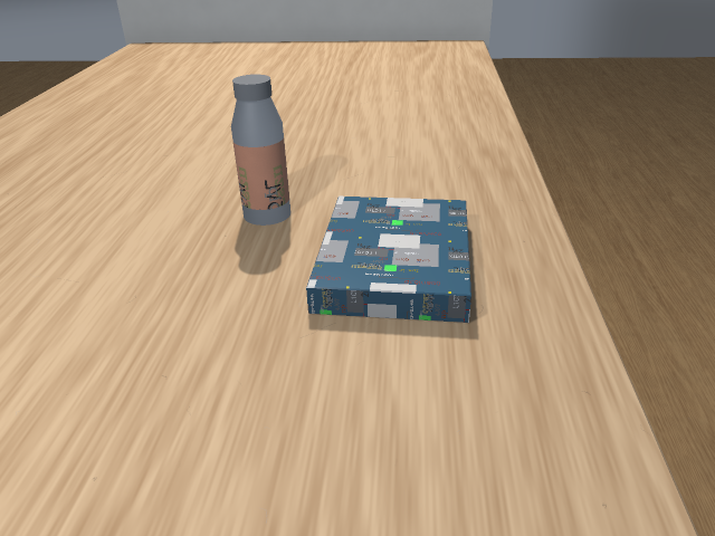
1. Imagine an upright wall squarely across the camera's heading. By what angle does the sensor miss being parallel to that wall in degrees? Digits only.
32
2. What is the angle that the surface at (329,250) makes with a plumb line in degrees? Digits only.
90
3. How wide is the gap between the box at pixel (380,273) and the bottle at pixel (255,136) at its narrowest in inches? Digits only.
2
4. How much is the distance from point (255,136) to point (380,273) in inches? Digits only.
6
